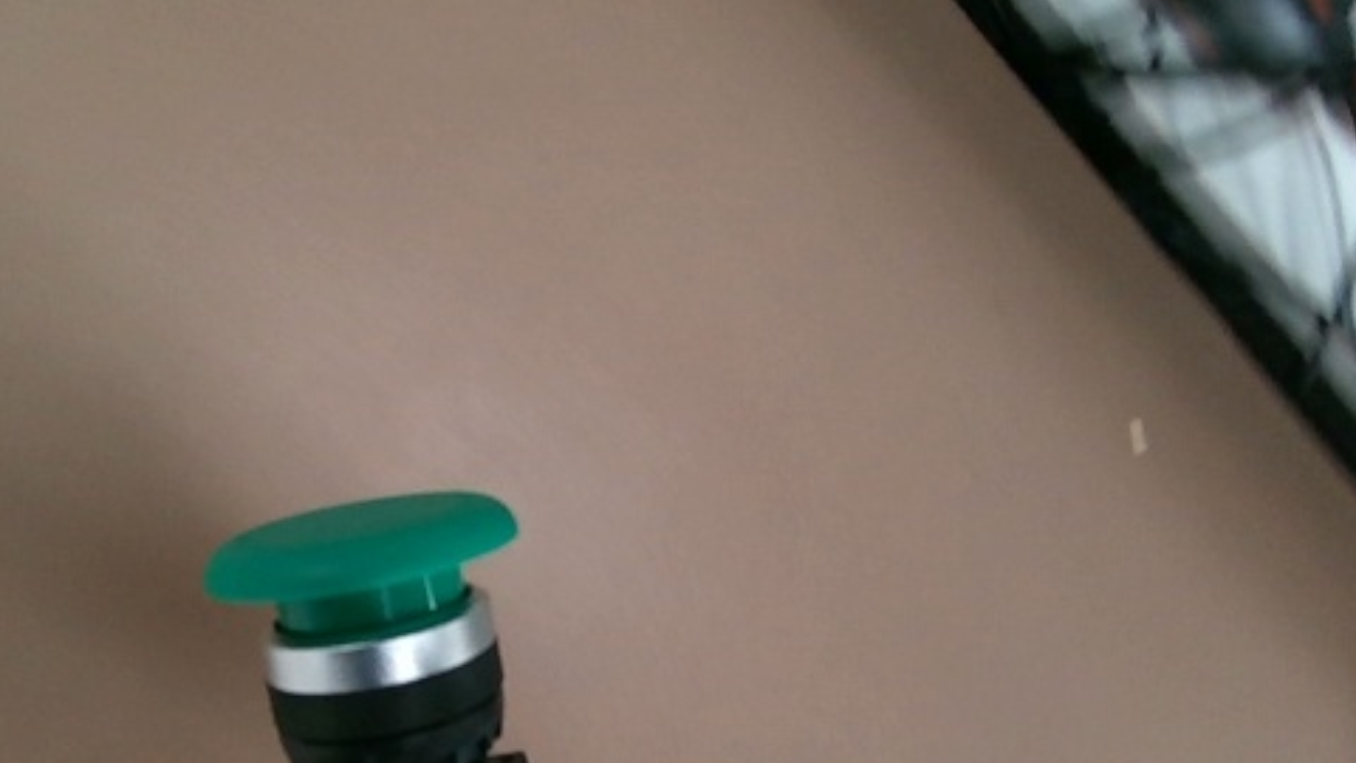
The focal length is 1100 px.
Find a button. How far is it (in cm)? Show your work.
Position in the image: (365, 560)
Endpoints: (206, 586), (482, 555)
Size in the image = √((482 − 206)² + (586 − 555)²) = 278 px
Real size ≈ 3.5 cm
Depth = focal length × real size ÷ size in the image = 1100 × 3.5 ÷ 278 = 13.8 cm
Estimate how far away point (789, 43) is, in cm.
39.0
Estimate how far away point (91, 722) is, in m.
0.371
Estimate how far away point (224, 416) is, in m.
0.369
